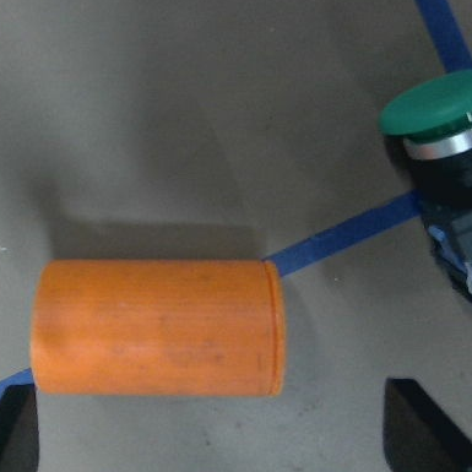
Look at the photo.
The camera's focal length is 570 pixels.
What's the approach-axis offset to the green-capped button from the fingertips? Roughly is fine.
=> 3 centimeters
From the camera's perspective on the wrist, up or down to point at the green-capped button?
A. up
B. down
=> A. up
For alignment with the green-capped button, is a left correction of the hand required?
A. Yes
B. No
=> B. No
